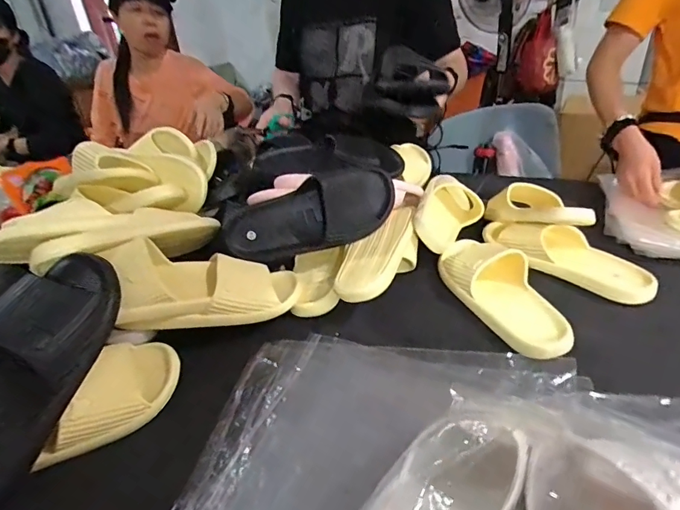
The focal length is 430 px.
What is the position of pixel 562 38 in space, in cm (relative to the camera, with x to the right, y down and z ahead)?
(121.4, -118.5, 235.0)

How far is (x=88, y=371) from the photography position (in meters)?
0.463

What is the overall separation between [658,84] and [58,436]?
3.856ft

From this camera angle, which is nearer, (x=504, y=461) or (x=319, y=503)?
(x=504, y=461)

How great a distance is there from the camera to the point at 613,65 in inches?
34.87

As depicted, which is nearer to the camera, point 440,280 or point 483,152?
point 440,280

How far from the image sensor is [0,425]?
0.424 m

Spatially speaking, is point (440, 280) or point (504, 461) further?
point (440, 280)

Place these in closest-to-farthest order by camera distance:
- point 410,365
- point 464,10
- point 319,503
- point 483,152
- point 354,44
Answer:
point 319,503 < point 410,365 < point 354,44 < point 483,152 < point 464,10

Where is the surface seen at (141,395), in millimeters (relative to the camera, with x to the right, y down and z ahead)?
(-232, 164, 503)

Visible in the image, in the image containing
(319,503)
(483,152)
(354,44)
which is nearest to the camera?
(319,503)

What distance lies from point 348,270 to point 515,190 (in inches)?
13.62

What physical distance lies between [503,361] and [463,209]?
1.325ft

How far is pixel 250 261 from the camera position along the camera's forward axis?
26.11 inches

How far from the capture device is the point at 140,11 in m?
1.255

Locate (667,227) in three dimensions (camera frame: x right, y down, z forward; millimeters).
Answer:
(546, -46, 717)

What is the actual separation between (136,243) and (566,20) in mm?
2607

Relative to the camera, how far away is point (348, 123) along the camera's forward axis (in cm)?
112.9

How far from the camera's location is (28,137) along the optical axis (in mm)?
1939

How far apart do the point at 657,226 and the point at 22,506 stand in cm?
95.5

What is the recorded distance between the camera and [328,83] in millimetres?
1068

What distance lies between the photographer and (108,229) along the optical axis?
0.579m

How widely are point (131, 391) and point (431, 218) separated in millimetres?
501
